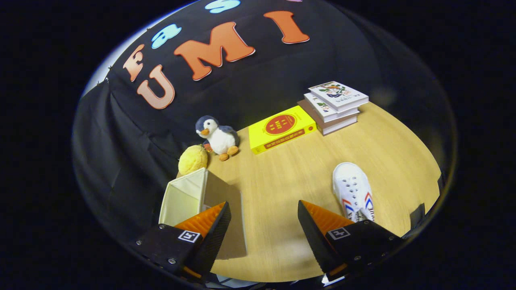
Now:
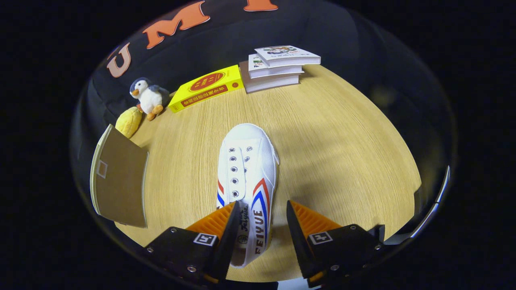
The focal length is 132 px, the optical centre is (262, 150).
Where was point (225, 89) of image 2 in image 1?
[303, 132]
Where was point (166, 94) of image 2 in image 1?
[235, 134]
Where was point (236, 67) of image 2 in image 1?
[300, 108]
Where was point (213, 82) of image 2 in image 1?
[291, 126]
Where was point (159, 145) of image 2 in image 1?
[254, 184]
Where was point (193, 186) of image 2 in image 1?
hidden
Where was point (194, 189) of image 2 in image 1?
hidden
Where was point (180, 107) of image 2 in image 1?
[263, 149]
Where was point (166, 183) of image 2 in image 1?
[277, 216]
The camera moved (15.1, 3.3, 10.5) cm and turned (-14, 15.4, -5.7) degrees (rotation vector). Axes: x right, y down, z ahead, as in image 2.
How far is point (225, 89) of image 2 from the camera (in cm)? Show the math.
Same point in image 1: (303, 132)
Lens distortion: too large to triangulate
Depth by eye ≈ 35.7 cm
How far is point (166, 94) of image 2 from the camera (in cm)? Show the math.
Same point in image 1: (235, 134)
Lens distortion: too large to triangulate
Depth by eye ≈ 40.4 cm
